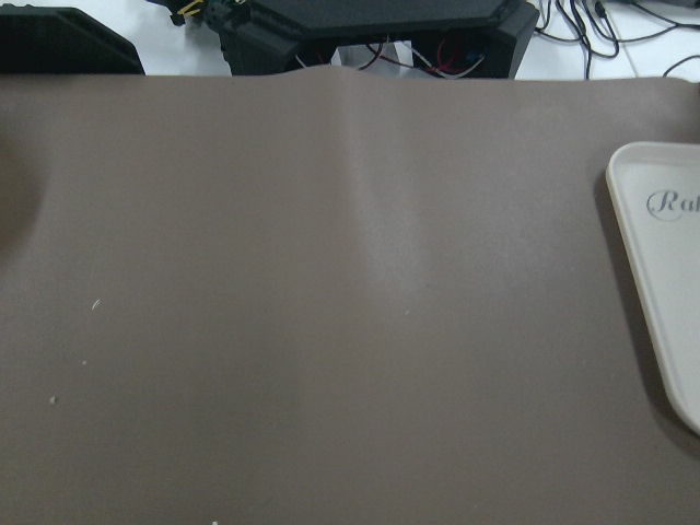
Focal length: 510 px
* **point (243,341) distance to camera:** 308 millimeters
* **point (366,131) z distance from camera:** 396 millimeters
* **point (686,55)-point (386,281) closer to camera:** point (386,281)
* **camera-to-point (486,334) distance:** 318 millimeters
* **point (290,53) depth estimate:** 433 millimeters
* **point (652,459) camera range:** 285 millimeters
